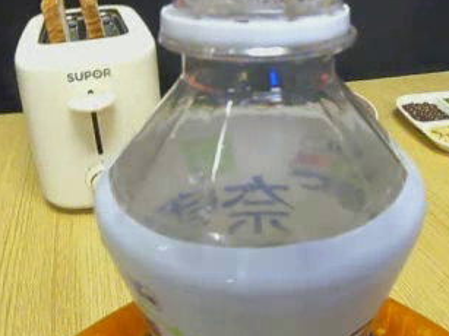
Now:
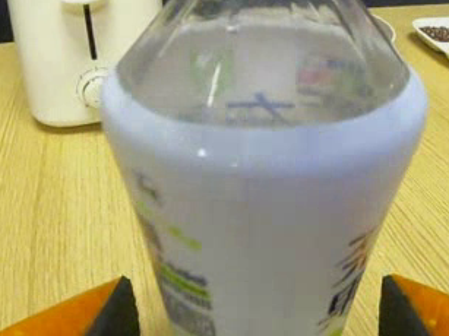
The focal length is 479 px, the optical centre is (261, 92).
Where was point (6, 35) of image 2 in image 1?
[17, 114]
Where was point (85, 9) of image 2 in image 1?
[92, 114]
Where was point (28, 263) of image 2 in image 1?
[49, 332]
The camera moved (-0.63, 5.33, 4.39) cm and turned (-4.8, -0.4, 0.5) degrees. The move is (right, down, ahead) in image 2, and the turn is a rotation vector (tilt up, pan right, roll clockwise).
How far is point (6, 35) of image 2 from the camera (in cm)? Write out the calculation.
Same point in image 1: (17, 114)
Lens distortion: too large to triangulate
Depth by eye ≈ 55.8 cm
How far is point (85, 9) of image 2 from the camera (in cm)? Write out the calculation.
Same point in image 1: (92, 114)
Lens distortion: too large to triangulate
Depth by eye ≈ 31.1 cm
